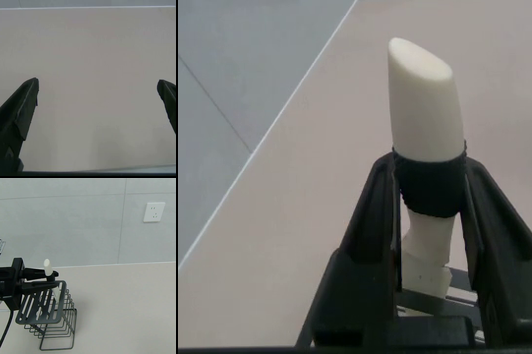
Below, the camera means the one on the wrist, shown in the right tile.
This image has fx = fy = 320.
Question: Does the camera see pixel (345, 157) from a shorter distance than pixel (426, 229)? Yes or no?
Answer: No.

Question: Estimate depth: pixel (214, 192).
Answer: ~0.555 m.

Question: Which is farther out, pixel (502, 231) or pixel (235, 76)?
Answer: Pixel (235, 76).

